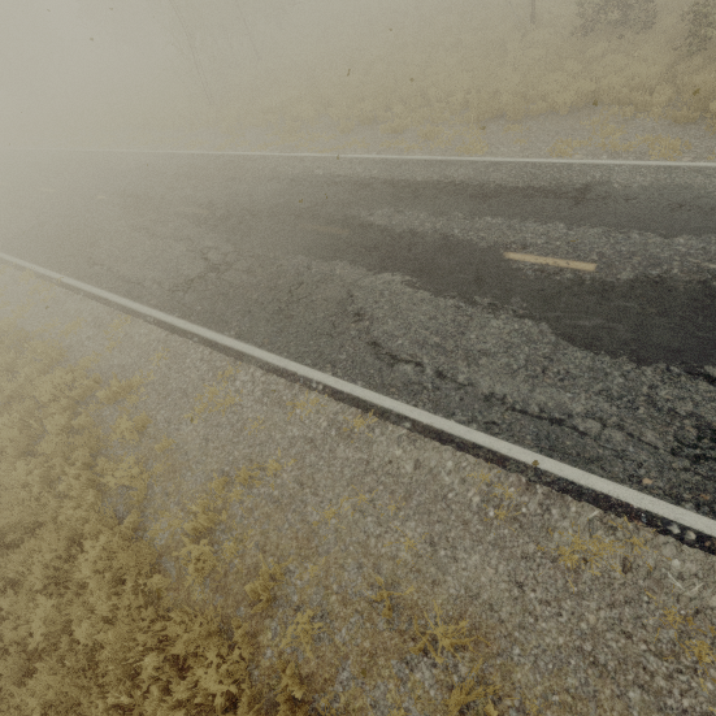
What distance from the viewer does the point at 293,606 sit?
5187mm

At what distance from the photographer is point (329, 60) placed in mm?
19280

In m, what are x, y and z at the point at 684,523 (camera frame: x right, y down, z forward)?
(3.48, 1.75, 4.74)

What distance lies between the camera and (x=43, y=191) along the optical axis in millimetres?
16862

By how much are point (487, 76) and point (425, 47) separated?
4.75 m

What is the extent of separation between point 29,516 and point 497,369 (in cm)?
789

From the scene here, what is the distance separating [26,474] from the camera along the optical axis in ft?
24.2

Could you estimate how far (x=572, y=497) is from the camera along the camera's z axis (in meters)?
5.22

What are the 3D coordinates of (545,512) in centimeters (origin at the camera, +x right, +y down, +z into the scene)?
(223, 184, 521)

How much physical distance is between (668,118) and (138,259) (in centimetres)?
1371

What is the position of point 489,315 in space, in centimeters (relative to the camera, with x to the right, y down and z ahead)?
(216, -73, 700)

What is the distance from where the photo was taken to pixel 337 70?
17.9 m

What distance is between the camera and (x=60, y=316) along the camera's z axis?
35.0 feet

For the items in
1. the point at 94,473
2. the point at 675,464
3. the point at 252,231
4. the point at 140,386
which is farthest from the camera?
the point at 252,231

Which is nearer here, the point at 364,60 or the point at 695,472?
the point at 695,472

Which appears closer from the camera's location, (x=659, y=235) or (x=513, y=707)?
(x=513, y=707)

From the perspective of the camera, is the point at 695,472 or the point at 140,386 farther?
the point at 140,386

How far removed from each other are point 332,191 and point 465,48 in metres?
9.85

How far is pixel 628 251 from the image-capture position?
23.5ft

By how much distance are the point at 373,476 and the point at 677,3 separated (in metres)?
17.6

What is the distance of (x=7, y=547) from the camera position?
681cm

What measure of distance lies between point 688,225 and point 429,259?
4.29 m

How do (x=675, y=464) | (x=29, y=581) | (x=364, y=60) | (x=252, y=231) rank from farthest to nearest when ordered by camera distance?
(x=364, y=60), (x=252, y=231), (x=29, y=581), (x=675, y=464)
